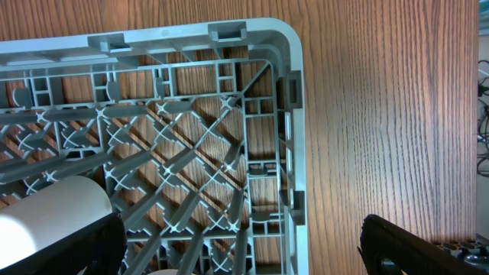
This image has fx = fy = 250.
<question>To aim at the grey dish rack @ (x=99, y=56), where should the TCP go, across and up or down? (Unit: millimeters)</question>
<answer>left 134; up 44</answer>
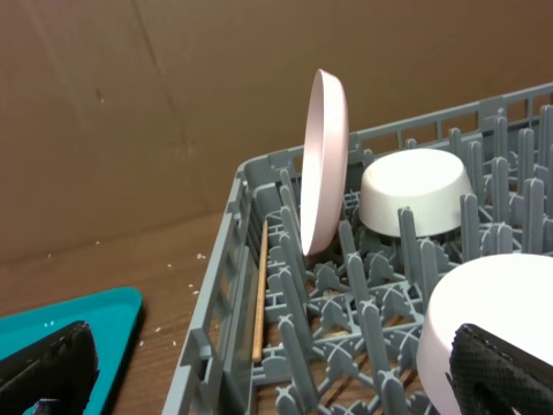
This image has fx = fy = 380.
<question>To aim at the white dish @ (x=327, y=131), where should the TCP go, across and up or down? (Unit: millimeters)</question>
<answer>right 42; up 2</answer>
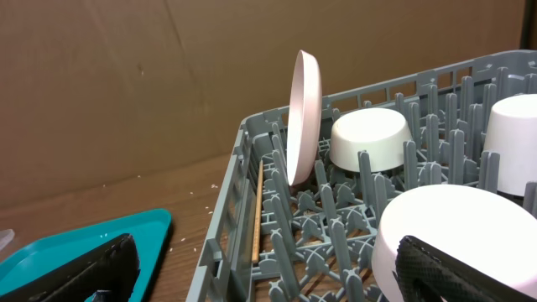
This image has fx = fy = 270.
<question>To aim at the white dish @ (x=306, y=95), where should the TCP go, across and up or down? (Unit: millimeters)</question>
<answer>right 42; up 3</answer>
